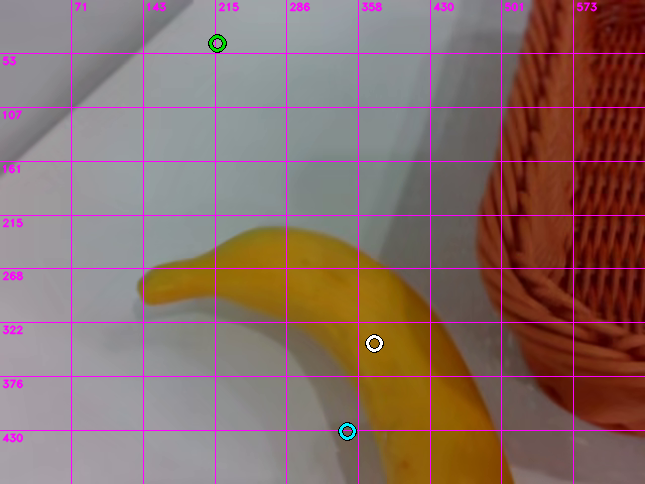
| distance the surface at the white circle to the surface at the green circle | 233 mm |
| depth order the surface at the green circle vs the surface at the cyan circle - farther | The surface at the green circle |
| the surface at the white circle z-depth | 206 mm |
